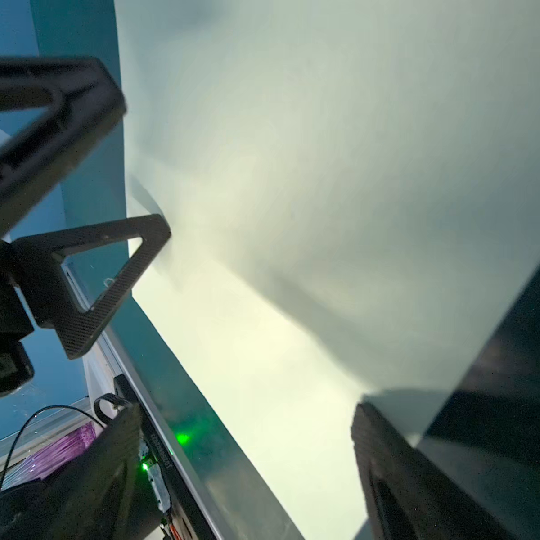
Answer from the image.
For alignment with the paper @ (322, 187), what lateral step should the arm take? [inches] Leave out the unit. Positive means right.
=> 1.0
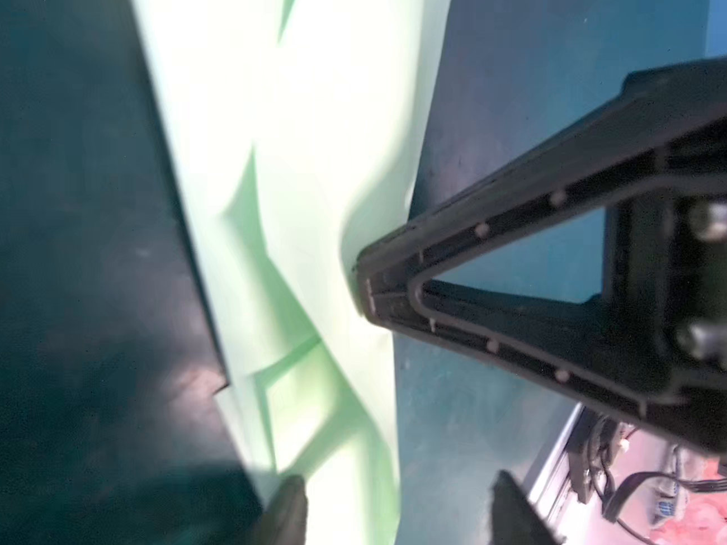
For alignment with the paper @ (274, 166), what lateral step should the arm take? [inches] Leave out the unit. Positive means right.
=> -1.0
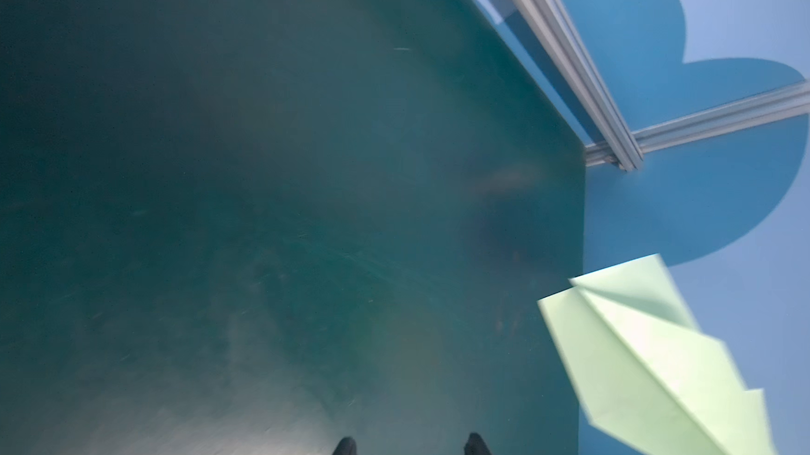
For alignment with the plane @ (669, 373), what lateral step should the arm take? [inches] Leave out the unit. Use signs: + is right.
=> 7.3
